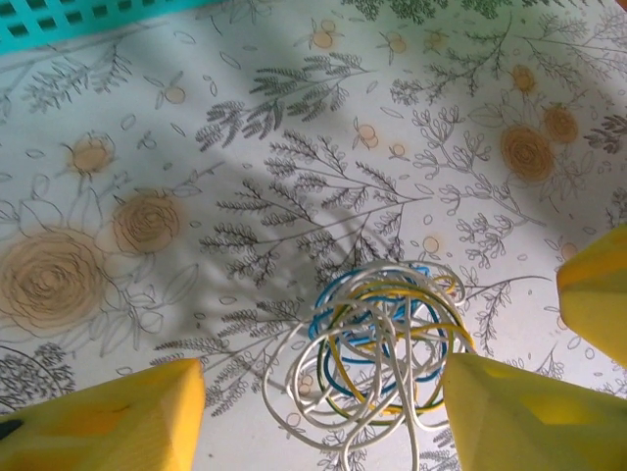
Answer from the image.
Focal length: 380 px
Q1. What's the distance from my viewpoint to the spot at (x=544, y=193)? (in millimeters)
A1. approx. 231 millimeters

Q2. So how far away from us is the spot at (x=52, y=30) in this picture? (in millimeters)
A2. approx. 159 millimeters

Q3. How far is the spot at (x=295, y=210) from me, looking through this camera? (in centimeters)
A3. approx. 18 centimeters

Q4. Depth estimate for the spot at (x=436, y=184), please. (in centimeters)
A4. approx. 21 centimeters

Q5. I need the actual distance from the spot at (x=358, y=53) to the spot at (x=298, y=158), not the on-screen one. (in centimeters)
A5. approx. 8 centimeters

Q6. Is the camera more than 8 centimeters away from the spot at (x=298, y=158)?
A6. yes

